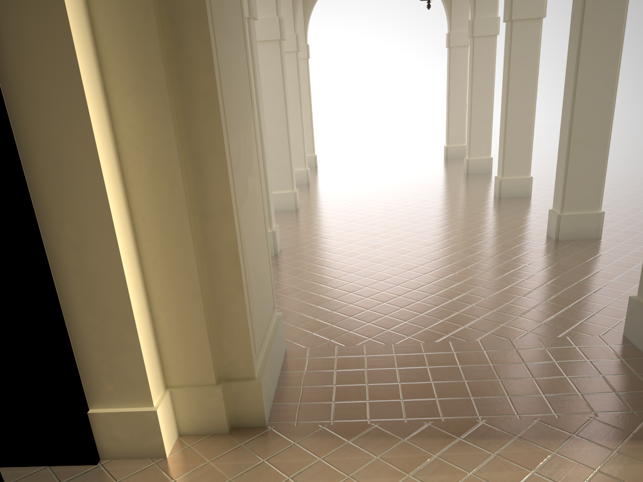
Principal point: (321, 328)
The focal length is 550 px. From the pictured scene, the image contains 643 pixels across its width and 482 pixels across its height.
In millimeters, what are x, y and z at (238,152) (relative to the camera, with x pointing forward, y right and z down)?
(4168, -626, -1338)

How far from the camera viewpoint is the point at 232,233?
156 inches

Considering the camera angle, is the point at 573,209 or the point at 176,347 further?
the point at 573,209

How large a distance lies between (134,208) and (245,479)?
2064 mm

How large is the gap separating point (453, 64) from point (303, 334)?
51.7ft

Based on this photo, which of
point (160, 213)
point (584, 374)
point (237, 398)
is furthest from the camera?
point (584, 374)

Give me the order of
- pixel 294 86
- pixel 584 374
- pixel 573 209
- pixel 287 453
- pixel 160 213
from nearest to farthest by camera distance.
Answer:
pixel 160 213 → pixel 287 453 → pixel 584 374 → pixel 573 209 → pixel 294 86

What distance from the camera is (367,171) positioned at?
18130 mm

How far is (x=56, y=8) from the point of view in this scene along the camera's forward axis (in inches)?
122

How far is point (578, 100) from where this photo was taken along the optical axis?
8.21m

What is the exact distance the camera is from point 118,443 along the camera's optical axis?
420 cm

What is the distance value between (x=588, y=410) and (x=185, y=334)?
327 cm

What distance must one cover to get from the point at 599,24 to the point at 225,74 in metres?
6.61

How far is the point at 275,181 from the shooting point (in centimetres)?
1267

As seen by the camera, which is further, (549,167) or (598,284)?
(549,167)

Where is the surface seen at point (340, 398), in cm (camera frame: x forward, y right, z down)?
(488, 17, 62)

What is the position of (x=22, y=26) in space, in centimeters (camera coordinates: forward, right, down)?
(313, -170, -173)

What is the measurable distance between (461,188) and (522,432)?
10.9 metres

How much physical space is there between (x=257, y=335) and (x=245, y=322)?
380 millimetres

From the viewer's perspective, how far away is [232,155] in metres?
3.93

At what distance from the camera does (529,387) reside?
483 centimetres

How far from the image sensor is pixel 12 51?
10.5ft
